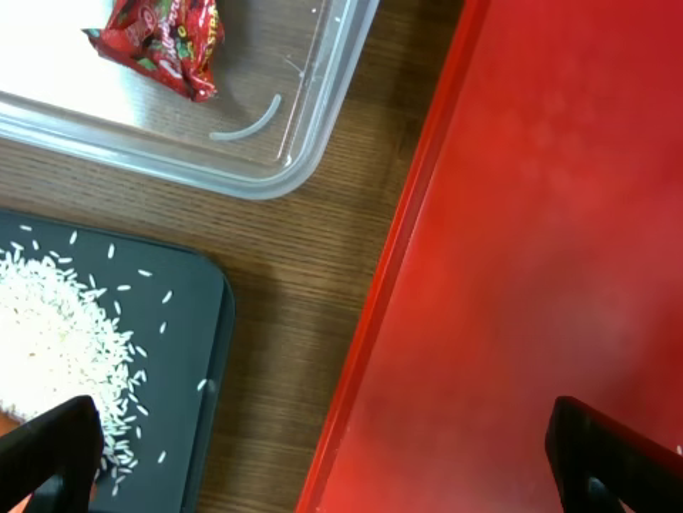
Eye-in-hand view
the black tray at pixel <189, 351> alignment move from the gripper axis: 7 cm to the left, 7 cm down
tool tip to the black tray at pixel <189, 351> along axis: 12 cm
